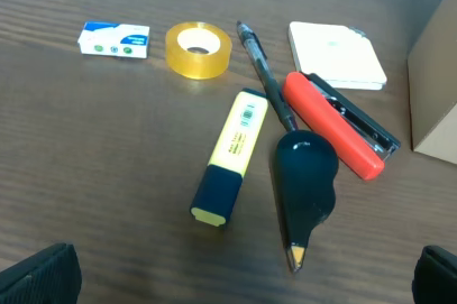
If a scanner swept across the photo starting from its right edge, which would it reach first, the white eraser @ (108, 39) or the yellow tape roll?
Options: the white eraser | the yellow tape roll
the yellow tape roll
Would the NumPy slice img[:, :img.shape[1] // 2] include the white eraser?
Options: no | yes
yes
